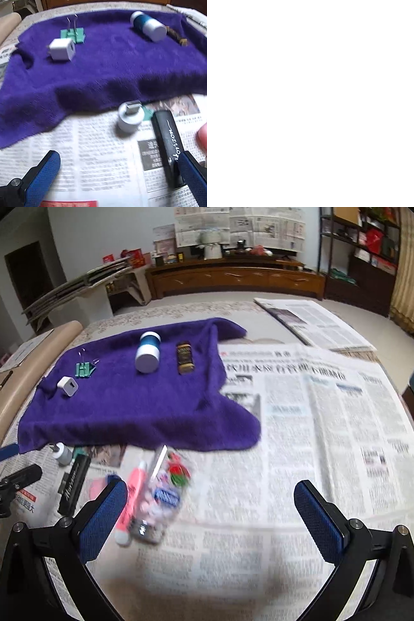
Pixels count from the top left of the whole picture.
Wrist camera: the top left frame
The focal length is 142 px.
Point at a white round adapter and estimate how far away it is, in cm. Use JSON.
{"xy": [130, 116], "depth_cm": 12.3}
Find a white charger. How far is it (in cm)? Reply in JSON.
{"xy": [61, 50], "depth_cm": 17.2}
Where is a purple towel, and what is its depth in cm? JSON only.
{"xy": [117, 65], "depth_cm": 18.4}
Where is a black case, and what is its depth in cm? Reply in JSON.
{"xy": [166, 142], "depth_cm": 12.4}
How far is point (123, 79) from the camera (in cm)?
12.8
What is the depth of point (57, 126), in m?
0.136
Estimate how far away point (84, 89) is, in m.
0.122
